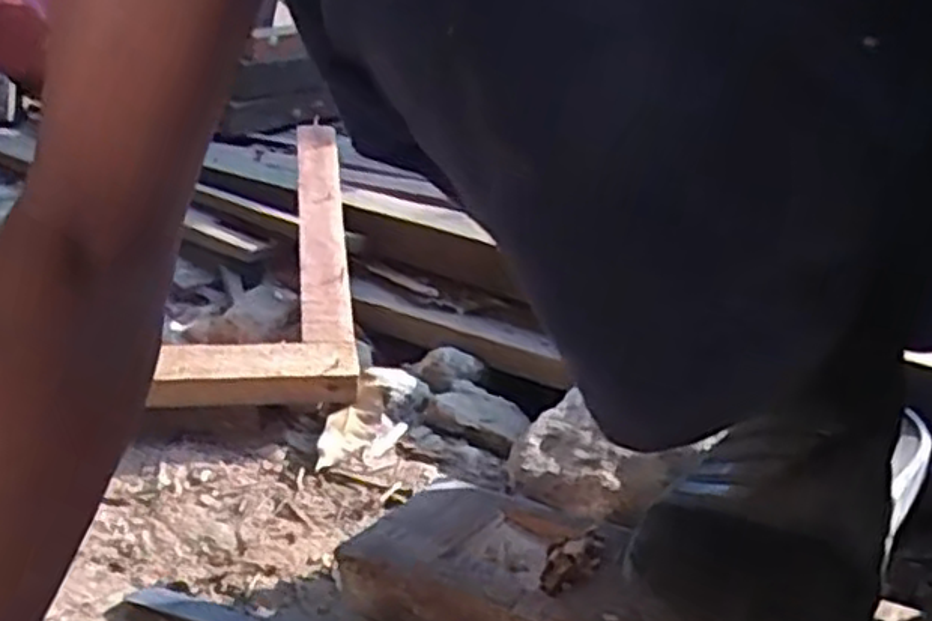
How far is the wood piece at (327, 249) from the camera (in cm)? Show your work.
Opposite edges: (318, 125), (342, 376)
True size ≈ 23.0 cm
Size in the image = √((342 − 318)² + (376 − 125)²) = 252 px
Focal length ≈ 920 px
Depth = focal length × true size / size in the image = 920 × 23.0 / 252 = 84.0 cm
